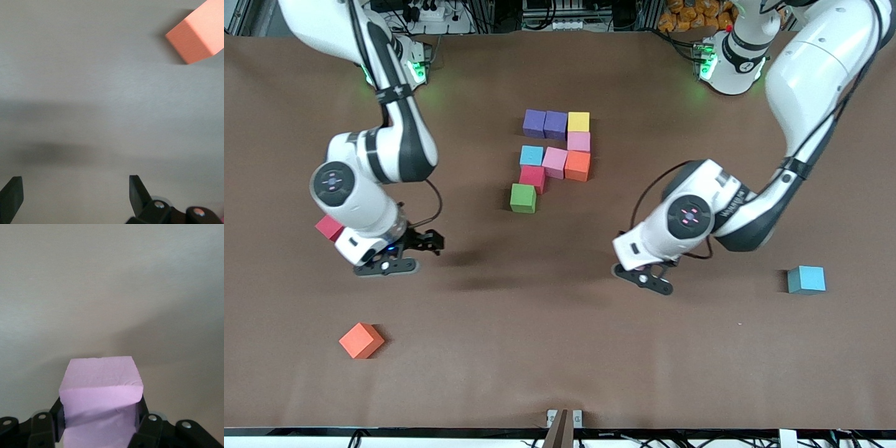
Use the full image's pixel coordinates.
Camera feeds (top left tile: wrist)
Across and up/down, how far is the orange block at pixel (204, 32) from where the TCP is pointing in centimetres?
right: 16 centimeters, up: 15 centimeters
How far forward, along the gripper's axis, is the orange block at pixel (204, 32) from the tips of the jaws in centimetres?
approx. 8 centimeters
